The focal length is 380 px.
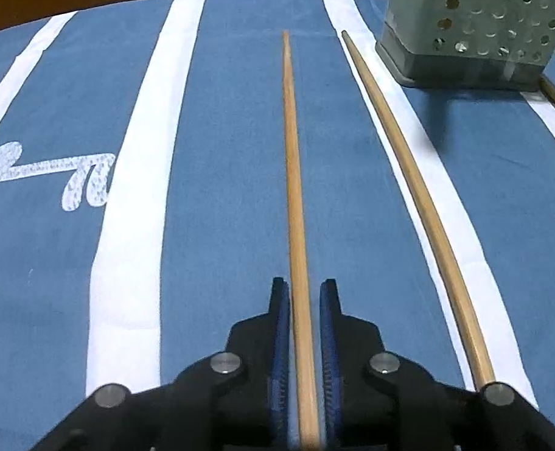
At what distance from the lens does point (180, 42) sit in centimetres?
23.6

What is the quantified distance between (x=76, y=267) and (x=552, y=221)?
0.223m

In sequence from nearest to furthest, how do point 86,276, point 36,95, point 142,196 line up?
point 86,276 < point 142,196 < point 36,95

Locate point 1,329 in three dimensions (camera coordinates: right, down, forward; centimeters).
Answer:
(-11.3, 4.4, 11.7)

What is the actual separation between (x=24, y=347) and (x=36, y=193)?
7.8 cm

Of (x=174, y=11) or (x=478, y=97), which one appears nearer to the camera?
(x=478, y=97)

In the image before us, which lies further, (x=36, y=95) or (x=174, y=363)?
(x=36, y=95)

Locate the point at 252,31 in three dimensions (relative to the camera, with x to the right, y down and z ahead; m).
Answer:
(-0.020, -0.140, 0.246)

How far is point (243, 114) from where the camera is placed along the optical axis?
190 mm

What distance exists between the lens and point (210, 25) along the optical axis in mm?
252

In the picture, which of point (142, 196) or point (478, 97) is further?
point (478, 97)

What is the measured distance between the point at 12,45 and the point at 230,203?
0.289 meters

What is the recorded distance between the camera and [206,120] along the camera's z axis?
0.614 feet

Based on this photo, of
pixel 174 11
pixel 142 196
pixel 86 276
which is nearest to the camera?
pixel 86 276

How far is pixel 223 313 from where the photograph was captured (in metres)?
0.129

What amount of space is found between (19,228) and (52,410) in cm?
8.6

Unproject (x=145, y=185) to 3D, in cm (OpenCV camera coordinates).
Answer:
(-6.0, -1.7, 16.1)

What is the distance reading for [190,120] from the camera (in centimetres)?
18.7

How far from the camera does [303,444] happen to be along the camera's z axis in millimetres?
103

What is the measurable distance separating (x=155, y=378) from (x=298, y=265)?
0.067 m

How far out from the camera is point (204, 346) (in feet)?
0.398

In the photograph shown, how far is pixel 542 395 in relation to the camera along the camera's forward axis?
0.347ft

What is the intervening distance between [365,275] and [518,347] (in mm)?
70
